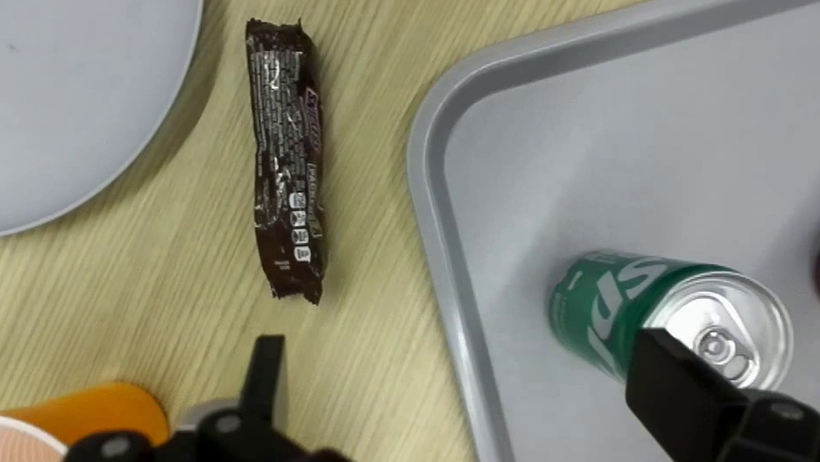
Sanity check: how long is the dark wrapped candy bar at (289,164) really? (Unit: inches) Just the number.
5.0
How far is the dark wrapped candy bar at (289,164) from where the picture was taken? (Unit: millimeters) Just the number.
302
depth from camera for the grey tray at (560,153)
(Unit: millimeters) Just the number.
327
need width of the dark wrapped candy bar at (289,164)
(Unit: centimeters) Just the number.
3.2
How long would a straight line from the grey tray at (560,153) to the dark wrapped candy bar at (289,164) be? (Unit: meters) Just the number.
0.140
